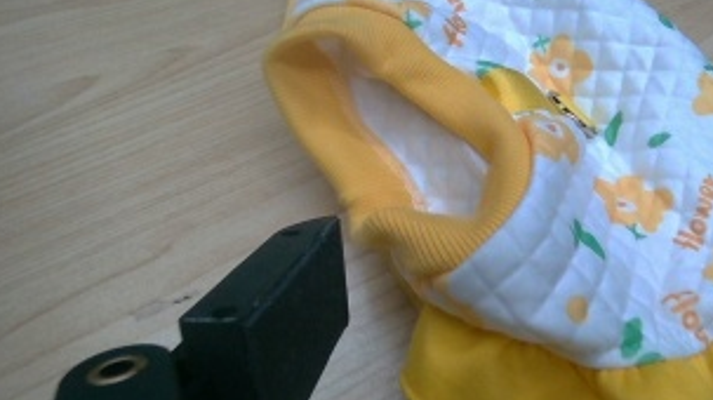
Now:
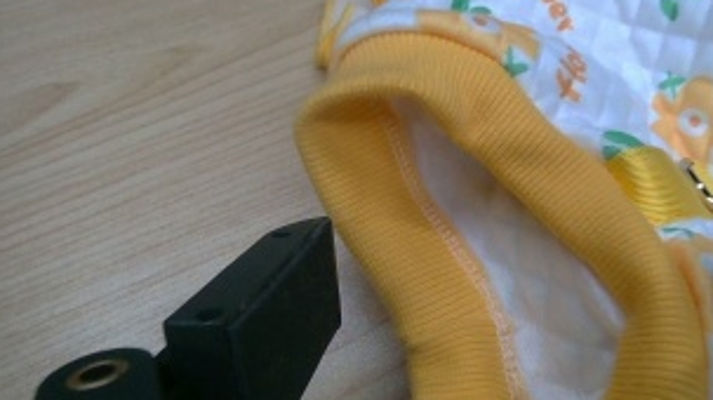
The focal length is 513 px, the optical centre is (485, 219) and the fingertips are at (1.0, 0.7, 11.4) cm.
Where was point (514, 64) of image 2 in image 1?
[411, 21]
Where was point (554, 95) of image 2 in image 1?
[443, 42]
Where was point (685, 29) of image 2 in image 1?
[546, 3]
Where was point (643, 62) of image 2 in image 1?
[520, 30]
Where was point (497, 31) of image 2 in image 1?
[399, 1]
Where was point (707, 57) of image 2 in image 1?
[562, 21]
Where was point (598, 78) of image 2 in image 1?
[478, 34]
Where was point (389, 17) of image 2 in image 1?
out of view
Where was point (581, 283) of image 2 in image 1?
[465, 156]
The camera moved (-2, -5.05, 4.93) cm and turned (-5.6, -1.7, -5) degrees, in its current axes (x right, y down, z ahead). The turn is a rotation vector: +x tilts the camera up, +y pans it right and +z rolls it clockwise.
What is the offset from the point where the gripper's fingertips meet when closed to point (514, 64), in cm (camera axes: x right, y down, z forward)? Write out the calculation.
In image 1: (411, 21)
Lens distortion: small
With the camera's turn undone = (411, 21) rotated by (5.6, 1.7, 5) degrees = (444, -44)
Parallax in y = -44 - 64 = -108 px
Pixels from centre = -44 - 219 = -263 px
Depth = (focal length * move down - pixels from centre * move ahead) / parallax = (513 * (-5.05) - (-263) * 4.93) / (-108) = (-2590.65 - (-1296.59)) / (-108) = -1294.06 / (-108) = 12.0 cm
Right of the camera = (x - centre x) * depth / focal length = (514 - 485) * 12.0 / 513 = 0.7 cm
Down from the camera = (y - centre y) * depth / focal length = (64 - 219) * 12.0 / 513 = -3.6 cm
Offset = (right, down, depth) - fingertips = (0.7, -3.6, 12.0) - (1.0, 0.7, 11.4) = (-0.3, -4.3, 0.6) cm
Between the fingers? no
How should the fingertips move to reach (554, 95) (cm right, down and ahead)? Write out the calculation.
In image 1: (443, 42)
Lens distortion: small
With the camera's turn undone = (443, 42) rotated by (5.6, 1.7, 5) degrees = (475, -18)
Parallax in y = -18 - 95 = -113 px
Pixels from centre = -18 - 219 = -237 px
Depth = (focal length * move down - pixels from centre * move ahead) / parallax = (513 * (-5.05) - (-237) * 4.93) / (-113) = (-2590.65 - (-1168.41)) / (-113) = -1422.24 / (-113) = 12.6 cm
Right of the camera = (x - centre x) * depth / focal length = (554 - 485) * 12.6 / 513 = 1.7 cm
Down from the camera = (y - centre y) * depth / focal length = (95 - 219) * 12.6 / 513 = -3.0 cm
Offset = (right, down, depth) - fingertips = (1.7, -3.0, 12.6) - (1.0, 0.7, 11.4) = (0.7, -3.7, 1.2) cm
Between the fingers? no
